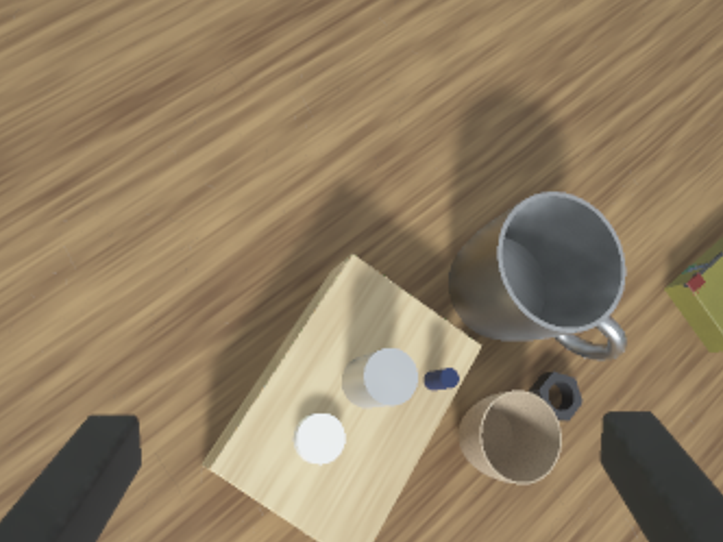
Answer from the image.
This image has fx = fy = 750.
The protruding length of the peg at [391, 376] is 4.0 centimeters.
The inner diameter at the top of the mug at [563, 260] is 7.0 centimeters.
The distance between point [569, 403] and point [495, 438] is 5.2 centimeters.
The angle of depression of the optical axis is 70°.
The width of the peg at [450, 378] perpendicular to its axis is 1.0 centimeters.
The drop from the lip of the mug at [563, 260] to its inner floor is 7.2 centimeters.
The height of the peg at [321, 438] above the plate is 0.9 centimeters.
